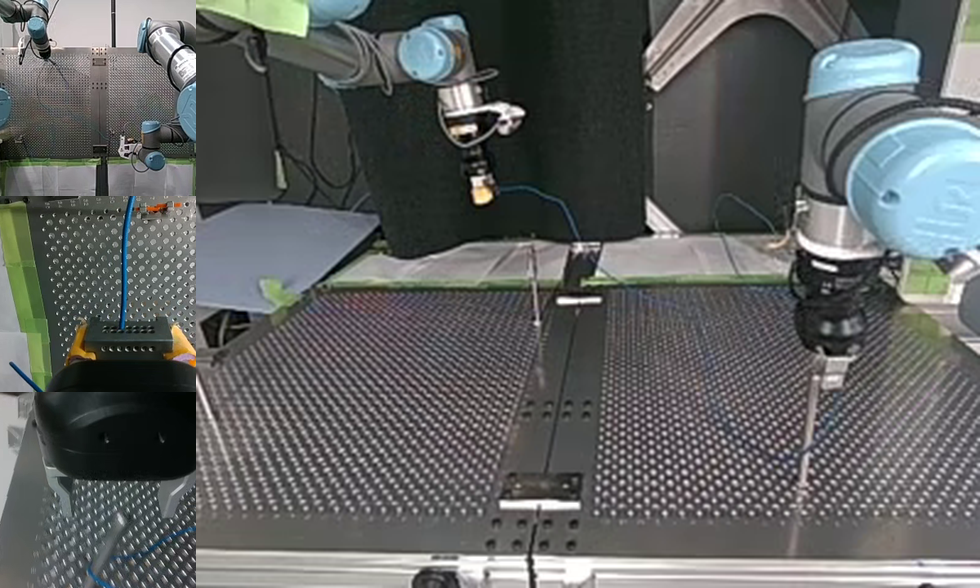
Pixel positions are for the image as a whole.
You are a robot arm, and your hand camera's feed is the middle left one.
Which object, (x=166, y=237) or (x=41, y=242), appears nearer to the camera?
(x=166, y=237)

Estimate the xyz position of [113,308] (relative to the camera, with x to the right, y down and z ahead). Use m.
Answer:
(0.026, 0.024, 0.418)

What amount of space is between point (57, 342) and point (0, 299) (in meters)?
0.124

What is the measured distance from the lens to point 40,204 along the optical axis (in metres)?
0.394

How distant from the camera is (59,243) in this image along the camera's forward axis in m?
0.406

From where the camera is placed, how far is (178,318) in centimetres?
40.3

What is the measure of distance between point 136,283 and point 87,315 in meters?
0.102

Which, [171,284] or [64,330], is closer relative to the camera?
[171,284]

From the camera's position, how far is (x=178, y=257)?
37.8 centimetres

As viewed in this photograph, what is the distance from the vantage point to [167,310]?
1.322ft

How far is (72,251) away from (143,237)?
11.6 cm

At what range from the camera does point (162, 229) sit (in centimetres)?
37.1

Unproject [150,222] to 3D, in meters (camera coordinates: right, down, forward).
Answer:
(0.080, -0.109, 0.372)

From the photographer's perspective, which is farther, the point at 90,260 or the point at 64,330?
the point at 64,330

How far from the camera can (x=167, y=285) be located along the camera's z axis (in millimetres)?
391

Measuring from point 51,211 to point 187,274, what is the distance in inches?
9.21

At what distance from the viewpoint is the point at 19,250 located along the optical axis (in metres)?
0.420
